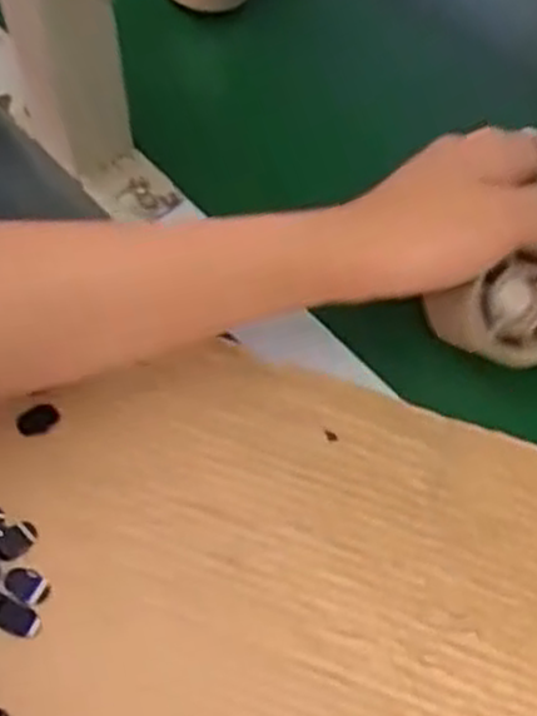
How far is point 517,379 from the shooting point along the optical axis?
65.6 cm

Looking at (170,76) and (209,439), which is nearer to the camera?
(209,439)

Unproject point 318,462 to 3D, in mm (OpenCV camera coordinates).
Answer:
(24, 49, 443)

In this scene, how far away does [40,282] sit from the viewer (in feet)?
1.251

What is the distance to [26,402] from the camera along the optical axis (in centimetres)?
45.2

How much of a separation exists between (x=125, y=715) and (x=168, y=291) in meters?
0.177

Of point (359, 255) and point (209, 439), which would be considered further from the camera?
point (209, 439)

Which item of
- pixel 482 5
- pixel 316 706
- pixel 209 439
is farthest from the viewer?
pixel 482 5

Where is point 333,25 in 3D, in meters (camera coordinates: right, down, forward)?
(0.043, -0.218, 0.644)

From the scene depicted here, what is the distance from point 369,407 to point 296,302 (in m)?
0.068

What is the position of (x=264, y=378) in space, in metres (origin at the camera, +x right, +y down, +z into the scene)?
(-0.002, 0.010, 0.464)

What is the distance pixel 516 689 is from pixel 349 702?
0.072 meters

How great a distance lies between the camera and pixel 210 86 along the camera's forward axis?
26.51 inches

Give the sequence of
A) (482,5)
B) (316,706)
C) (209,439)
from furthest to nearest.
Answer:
(482,5) > (209,439) > (316,706)

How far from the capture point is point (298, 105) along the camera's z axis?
0.698m

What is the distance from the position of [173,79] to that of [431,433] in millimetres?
342

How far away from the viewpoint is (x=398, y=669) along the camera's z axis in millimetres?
393

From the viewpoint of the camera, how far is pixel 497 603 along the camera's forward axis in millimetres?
406

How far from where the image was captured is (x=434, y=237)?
0.403m

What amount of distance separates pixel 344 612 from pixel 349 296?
0.464 ft

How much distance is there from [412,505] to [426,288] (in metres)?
0.099

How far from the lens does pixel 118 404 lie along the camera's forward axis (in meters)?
0.457

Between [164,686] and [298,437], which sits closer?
[164,686]
